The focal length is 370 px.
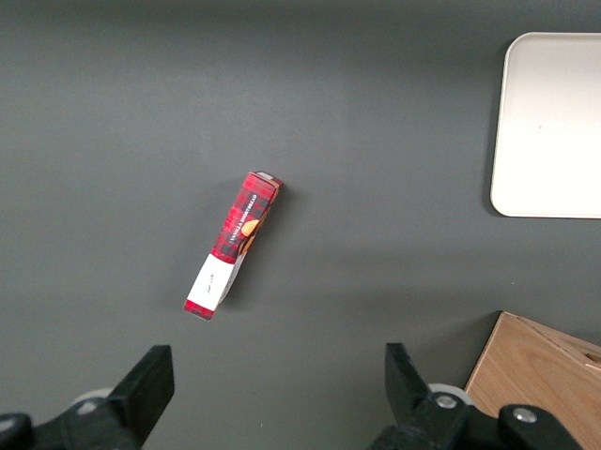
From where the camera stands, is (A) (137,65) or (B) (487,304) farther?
(B) (487,304)

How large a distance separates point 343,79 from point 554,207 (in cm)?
38.2

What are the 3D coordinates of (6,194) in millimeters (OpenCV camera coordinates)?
(-432, -52, 527)

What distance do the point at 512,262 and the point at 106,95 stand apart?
66.7 cm

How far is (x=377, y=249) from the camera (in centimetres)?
56.9

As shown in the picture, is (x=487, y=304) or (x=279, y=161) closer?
(x=279, y=161)

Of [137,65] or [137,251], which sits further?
[137,251]

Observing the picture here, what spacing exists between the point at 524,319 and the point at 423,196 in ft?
0.82

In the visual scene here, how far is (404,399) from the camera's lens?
0.11 m

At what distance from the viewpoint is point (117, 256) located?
565mm

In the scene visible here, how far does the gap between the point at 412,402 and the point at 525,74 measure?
1.921 ft

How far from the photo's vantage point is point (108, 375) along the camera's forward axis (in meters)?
0.62

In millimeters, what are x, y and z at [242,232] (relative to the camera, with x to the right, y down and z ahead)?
(-78, 3, 473)

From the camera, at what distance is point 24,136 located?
53.4cm

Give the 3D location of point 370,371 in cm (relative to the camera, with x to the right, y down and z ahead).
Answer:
(11.3, 23.8, 60.8)

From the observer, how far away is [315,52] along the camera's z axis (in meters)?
0.52

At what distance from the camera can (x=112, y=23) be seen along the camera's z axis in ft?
1.67

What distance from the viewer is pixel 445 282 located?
57.9 cm

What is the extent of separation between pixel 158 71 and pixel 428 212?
0.45 m

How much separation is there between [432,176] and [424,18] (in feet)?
0.73

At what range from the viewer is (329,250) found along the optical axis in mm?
569
